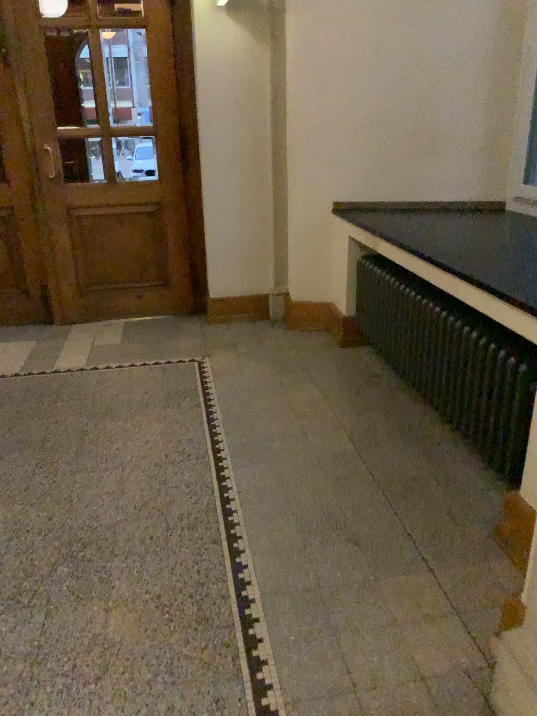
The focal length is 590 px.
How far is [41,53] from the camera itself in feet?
13.3

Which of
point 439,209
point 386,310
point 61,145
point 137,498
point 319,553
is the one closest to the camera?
point 319,553

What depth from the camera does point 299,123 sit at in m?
4.02

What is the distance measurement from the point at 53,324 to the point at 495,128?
3.48 metres

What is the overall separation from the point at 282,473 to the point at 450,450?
81 cm

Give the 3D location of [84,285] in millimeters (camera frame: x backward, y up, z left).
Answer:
(-4664, 511, 1444)

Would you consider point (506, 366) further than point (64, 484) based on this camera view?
No

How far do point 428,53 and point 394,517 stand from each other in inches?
113

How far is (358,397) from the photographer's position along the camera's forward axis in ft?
11.0

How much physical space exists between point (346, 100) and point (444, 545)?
9.53 ft

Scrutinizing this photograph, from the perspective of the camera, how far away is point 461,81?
144 inches

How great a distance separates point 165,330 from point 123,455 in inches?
73.5

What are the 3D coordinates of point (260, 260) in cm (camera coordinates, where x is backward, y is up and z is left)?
(-455, 69, 6)

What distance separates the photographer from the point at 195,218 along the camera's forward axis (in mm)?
4711

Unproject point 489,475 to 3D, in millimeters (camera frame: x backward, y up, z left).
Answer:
(-2533, -536, -950)

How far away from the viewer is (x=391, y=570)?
206 cm

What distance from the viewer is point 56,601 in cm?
198

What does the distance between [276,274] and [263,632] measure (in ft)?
10.1

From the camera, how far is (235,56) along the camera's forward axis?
4.07 metres

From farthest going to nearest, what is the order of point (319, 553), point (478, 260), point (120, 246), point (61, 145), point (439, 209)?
point (120, 246) → point (61, 145) → point (439, 209) → point (478, 260) → point (319, 553)

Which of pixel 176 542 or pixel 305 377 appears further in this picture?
pixel 305 377

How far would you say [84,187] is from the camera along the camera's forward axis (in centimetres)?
440

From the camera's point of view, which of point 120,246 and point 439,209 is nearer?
point 439,209
